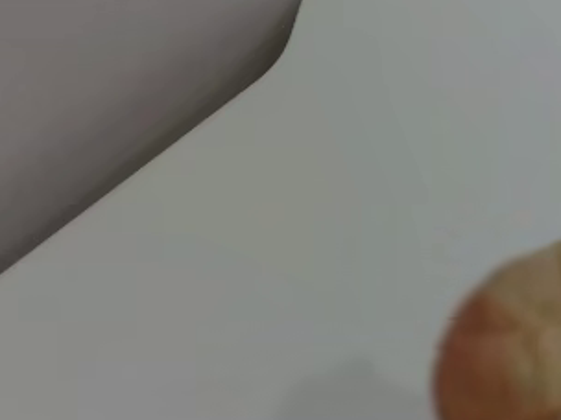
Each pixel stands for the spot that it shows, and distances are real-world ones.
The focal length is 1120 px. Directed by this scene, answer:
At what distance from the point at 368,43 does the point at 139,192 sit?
0.366ft

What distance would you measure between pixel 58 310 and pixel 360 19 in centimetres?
17.2

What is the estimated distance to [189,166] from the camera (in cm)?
42.1

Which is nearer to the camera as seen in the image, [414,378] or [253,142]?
[414,378]

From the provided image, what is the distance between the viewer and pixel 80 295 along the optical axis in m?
0.392

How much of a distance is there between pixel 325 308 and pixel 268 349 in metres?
0.024

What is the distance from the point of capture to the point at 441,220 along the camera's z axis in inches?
15.79

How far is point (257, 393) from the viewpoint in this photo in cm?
36.8

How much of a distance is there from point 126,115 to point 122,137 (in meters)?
0.011

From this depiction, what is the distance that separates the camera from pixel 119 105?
430mm

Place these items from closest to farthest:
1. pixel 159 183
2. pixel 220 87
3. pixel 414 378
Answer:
1. pixel 414 378
2. pixel 159 183
3. pixel 220 87

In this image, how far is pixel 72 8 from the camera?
378 millimetres

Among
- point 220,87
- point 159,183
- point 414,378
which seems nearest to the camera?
point 414,378

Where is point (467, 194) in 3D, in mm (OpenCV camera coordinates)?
(66, -6, 406)

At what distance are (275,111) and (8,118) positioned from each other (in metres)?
0.104

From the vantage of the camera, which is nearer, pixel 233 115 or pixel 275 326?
pixel 275 326

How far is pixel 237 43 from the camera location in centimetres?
46.4

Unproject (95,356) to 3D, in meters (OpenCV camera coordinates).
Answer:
(-0.063, 0.050, 0.379)

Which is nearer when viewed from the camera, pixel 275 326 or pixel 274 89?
pixel 275 326

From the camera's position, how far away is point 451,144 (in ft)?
1.375

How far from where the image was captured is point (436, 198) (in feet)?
1.333

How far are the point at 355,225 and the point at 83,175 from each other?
0.113 meters

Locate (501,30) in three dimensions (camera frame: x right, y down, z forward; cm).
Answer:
(8.6, -7.1, 44.9)
